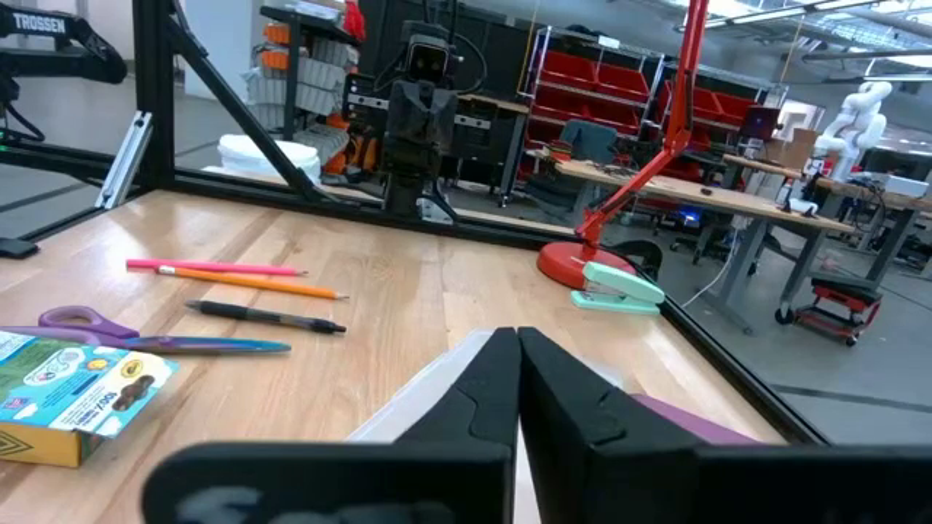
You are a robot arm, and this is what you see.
The estimated depth of the pen at (211,307) from the camera is 415 mm.
The distance from the camera to the box at (76,386) is 270 mm.
The gripper's vertical error to the box at (76,386), expressed in its own frame, is 105 mm down.
The straight-line distance between the gripper tips and the scissors at (69,322) is 411 mm.
The distance from the fingertips to the orange pencil at (219,277) is 446 mm.
In the photo, the pen at (211,307) is found to the left of the gripper.
Centering the tool tip on the box at (76,386) calls for a sideways translation of 238 mm to the left.
